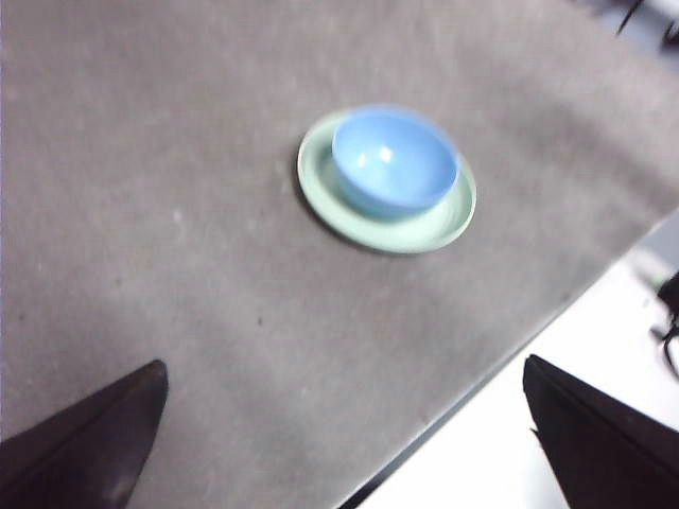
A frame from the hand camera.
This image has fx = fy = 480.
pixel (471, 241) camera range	20.8 in
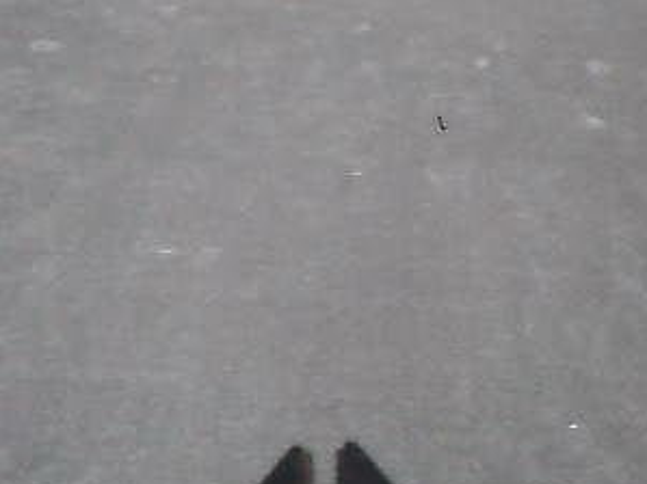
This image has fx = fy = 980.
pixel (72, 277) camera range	13.8 in
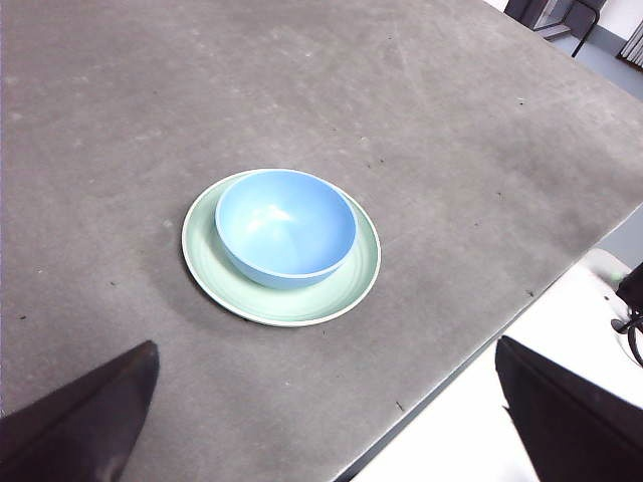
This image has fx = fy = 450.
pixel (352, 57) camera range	30.0 in
